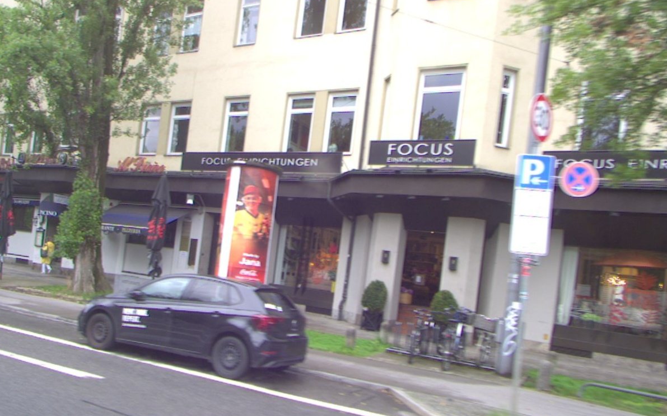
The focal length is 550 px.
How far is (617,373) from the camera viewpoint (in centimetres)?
1394

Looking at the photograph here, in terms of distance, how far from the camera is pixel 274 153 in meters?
21.3

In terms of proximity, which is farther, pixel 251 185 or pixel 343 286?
pixel 343 286

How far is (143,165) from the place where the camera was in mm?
22930

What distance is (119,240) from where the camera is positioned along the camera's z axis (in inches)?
961

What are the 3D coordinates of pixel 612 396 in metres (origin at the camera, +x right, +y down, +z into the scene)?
(5.20, 3.41, 10.53)

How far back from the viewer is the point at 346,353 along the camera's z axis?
37.2 feet

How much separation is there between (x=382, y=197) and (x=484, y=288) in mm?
4082

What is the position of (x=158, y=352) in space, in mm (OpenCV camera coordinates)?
(-3066, 2428, 9274)

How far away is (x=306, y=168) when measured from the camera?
761 inches

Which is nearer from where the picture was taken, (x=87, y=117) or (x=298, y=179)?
(x=87, y=117)

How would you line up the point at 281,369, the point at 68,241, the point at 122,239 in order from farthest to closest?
the point at 122,239, the point at 68,241, the point at 281,369

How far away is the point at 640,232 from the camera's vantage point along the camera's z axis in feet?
51.1

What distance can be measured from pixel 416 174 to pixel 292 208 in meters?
5.96

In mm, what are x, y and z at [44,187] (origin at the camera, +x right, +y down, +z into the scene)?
(-13352, -947, 24696)

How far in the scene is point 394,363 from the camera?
11025mm

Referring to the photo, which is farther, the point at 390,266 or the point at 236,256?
the point at 390,266

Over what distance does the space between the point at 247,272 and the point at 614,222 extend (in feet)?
32.7

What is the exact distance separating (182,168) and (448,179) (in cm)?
1110

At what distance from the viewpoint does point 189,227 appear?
2269 cm

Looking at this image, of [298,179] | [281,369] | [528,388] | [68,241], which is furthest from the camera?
[298,179]

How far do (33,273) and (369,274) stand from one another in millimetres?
15536

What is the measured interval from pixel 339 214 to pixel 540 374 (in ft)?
31.2
